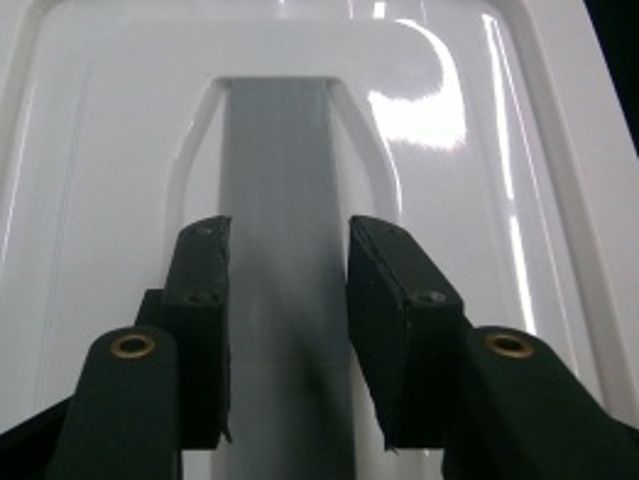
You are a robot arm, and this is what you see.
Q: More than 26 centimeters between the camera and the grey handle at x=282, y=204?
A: No
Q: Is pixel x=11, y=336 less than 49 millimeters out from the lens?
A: No
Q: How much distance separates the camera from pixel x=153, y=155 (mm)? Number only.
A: 131
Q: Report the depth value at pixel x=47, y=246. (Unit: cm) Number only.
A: 11.4
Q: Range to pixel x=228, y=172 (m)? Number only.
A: 0.109
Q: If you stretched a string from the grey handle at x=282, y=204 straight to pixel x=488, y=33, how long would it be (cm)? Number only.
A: 10.3
